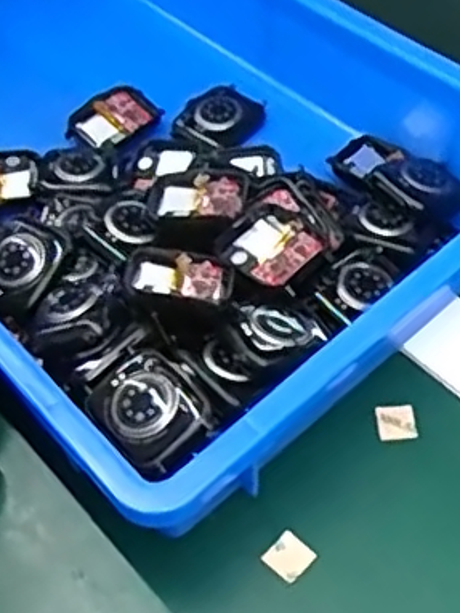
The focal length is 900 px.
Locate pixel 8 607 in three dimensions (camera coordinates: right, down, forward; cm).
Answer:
(-8.5, 11.6, 33.9)

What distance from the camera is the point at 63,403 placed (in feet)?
1.052

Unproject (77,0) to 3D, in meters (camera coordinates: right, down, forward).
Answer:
(-0.099, -0.197, 0.584)

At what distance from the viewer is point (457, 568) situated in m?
0.343

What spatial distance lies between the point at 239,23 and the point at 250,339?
0.265m

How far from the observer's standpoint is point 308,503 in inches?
14.13

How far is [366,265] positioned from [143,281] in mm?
98

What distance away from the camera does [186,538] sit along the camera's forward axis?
35.2cm

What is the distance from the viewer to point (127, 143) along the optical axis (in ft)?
1.531

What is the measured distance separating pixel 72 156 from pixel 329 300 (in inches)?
6.33

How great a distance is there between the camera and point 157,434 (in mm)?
313

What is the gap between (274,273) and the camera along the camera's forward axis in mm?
371

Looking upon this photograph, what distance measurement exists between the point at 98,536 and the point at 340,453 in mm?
105

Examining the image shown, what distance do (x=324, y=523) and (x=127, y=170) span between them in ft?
0.670

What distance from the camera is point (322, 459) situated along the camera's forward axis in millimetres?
371

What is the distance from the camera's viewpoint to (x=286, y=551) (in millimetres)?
348

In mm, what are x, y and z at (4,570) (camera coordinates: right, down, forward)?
(-91, 106, 352)
